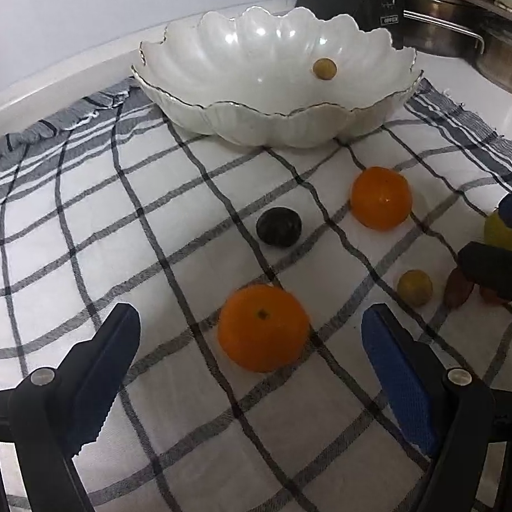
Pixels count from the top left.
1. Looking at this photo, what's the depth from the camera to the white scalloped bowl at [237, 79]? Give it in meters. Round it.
0.38 meters
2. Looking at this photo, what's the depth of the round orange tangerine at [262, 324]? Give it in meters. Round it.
0.16 meters
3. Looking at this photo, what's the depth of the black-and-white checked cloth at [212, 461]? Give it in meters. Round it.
0.14 meters
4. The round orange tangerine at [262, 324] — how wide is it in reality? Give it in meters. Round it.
0.05 meters
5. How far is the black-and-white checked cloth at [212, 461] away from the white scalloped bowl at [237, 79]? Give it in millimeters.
371 millimeters
